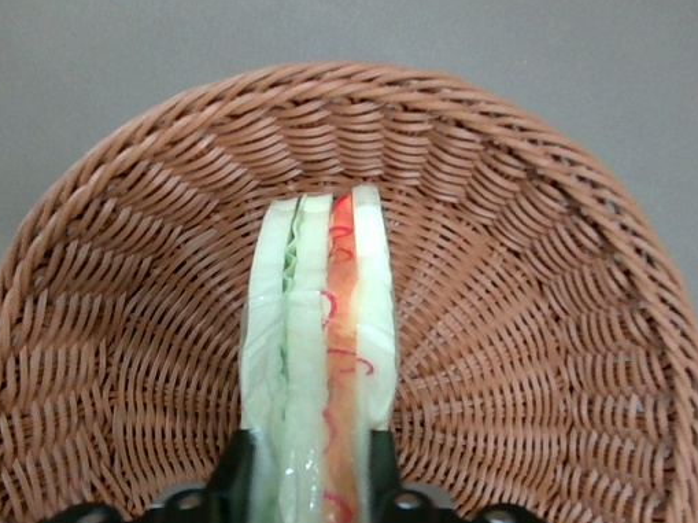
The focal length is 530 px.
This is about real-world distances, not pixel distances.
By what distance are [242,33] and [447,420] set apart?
20.7 cm

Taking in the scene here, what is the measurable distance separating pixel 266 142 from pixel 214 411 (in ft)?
0.413

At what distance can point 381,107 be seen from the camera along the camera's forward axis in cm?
20.9

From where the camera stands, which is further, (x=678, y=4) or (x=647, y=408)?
(x=678, y=4)

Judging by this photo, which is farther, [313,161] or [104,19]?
[104,19]

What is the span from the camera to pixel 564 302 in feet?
0.777

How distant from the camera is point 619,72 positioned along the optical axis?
10.17 inches

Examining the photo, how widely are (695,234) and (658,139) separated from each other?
0.050m

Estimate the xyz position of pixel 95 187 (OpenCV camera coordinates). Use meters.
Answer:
(-0.096, -0.028, 0.204)

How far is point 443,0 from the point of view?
25.7 cm

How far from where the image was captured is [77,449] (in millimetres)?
237

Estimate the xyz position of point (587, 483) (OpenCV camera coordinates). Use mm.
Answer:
(108, 100, 233)

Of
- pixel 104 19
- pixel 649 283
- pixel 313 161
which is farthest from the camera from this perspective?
pixel 104 19

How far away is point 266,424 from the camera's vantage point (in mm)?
155

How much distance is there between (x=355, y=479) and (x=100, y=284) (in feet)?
0.483

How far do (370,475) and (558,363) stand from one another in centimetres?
14.7

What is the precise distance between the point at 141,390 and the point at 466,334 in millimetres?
154

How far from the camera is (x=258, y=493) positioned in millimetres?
147

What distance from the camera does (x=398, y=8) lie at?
25.7 centimetres

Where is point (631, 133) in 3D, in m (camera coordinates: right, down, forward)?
(0.137, -0.062, 0.259)

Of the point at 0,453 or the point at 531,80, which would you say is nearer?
the point at 0,453

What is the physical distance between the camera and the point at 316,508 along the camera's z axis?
145 millimetres

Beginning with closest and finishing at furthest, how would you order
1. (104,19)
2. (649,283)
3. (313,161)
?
(649,283) → (313,161) → (104,19)
